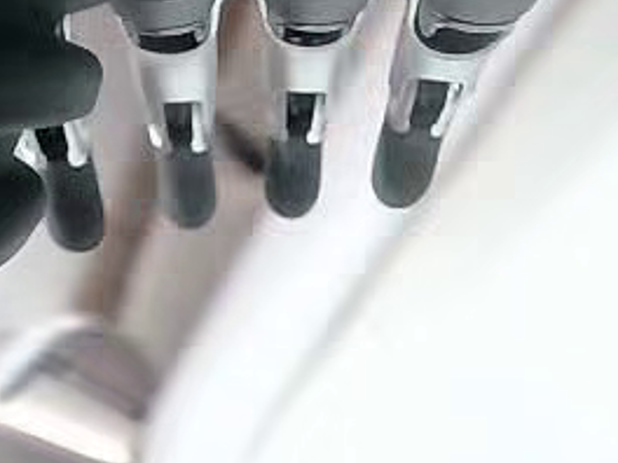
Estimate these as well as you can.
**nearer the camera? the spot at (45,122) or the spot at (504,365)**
The spot at (45,122) is closer.

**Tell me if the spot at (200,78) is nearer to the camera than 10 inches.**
Yes.

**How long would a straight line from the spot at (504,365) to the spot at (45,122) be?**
~20.0 inches

